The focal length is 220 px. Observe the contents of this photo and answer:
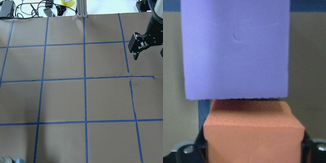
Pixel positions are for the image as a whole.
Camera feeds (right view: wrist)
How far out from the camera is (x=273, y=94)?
4.73 inches

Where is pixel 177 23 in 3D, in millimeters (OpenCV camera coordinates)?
(-56, -48, 175)

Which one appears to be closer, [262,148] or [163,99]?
[262,148]

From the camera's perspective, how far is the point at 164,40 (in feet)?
0.58

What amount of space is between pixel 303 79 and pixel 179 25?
113mm

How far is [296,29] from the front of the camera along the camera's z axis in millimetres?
177

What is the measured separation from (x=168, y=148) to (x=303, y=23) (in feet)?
0.52

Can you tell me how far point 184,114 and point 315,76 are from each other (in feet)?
0.38

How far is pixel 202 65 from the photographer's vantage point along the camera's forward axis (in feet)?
0.39

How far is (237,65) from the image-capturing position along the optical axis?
0.386 feet

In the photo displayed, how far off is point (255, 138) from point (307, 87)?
0.08m

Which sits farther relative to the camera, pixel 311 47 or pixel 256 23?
pixel 311 47

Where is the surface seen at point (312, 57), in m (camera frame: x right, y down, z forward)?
(0.056, -0.020, 0.180)

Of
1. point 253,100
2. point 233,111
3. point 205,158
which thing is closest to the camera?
point 205,158

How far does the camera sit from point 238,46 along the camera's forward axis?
11.6cm

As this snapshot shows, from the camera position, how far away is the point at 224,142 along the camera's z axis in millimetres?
121
